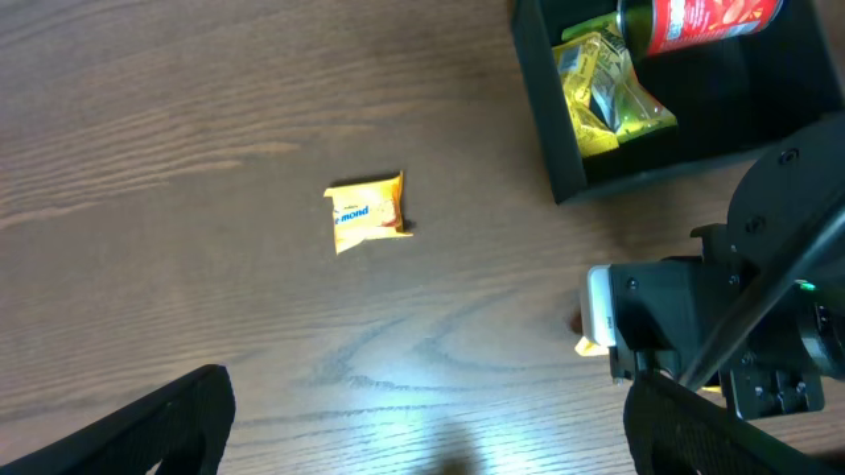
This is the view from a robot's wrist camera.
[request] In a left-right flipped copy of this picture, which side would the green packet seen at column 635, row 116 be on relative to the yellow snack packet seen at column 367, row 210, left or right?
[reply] left
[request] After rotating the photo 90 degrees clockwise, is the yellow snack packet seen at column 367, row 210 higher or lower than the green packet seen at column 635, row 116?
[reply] higher
